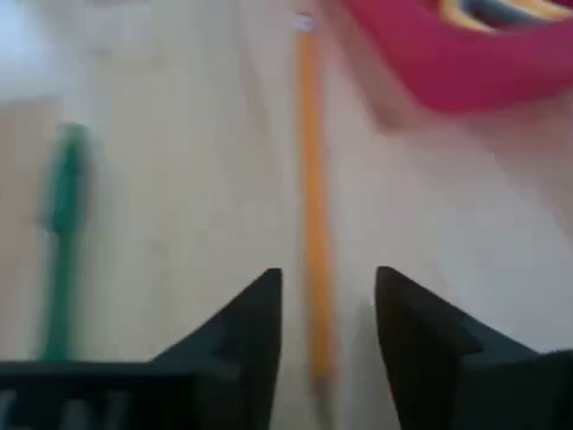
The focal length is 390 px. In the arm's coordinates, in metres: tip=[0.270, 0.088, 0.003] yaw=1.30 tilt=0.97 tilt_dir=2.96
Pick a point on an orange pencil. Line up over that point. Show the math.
Orange pencil: pixel (309, 77)
Spot straight below the gripper: (323, 304)
Error right in the picture ≈ 0.000 m
Error up in the picture ≈ 0.112 m
Picture right, in the arm's axes = (cos(yaw), sin(yaw)) = (cos(1.30), sin(1.30)) = (0.267, 0.964)
Picture up, in the arm's axes = (-sin(yaw), cos(yaw)) = (-0.964, 0.267)
Move = error right × picture right + error up × picture up = 0.000 × (0.267, 0.964) + 0.112 × (-0.964, 0.267) = (-0.108, 0.030) m
Target = tip + move = (0.270, 0.088) + (-0.108, 0.030) = (0.162, 0.118) m
Distance to move = √((-0.108)² + 0.030²) = 0.112 m
Already lined up (within 0.02 m)? 0.112 ≥ 0.02, so no
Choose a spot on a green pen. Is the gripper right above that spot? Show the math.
Green pen: pixel (67, 179)
Spot straight below the gripper: (323, 304)
Error right in the picture ≈ -0.100 m
Error up in the picture ≈ 0.053 m
Picture right, in the arm's axes = (cos(yaw), sin(yaw)) = (cos(1.30), sin(1.30)) = (0.267, 0.964)
Picture up, in the arm's axes = (-sin(yaw), cos(yaw)) = (-0.964, 0.267)
Move = error right × picture right + error up × picture up = -0.100 × (0.267, 0.964) + 0.053 × (-0.964, 0.267) = (-0.078, -0.082) m
Target = tip + move = (0.270, 0.088) + (-0.078, -0.082) = (0.192, 0.006) m
Distance to move = √((-0.078)² + (-0.082)²) = 0.113 m
Lined up (within 0.02 m)? 0.113 ≥ 0.02, so no
